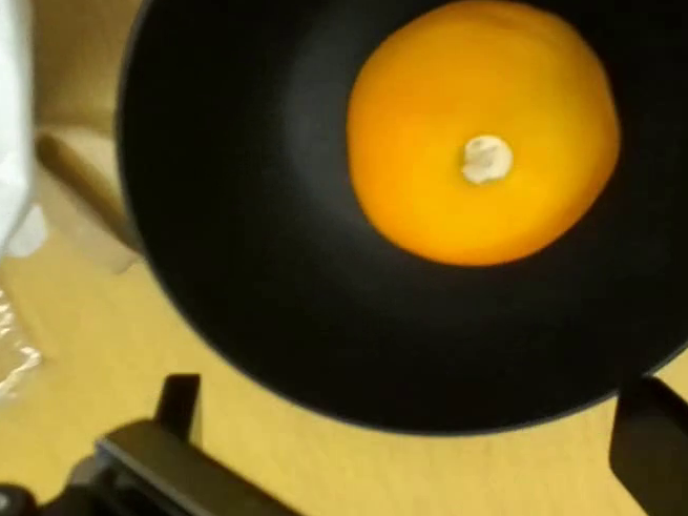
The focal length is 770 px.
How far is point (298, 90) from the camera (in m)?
0.258
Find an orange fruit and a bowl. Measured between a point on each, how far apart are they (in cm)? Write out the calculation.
Orange fruit: pixel (483, 130), depth ≈ 20.1 cm
Bowl: pixel (409, 344), depth ≈ 27.1 cm
Gap across the image ≈ 6.1 cm
Depth gap = 27.1 - 20.1 = 7.0 cm
Distance = √(gap across the image² + depth gap²) = √(6.1² + 7.0²) = 9.3 cm
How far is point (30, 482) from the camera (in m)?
0.386
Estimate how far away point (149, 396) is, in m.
0.343
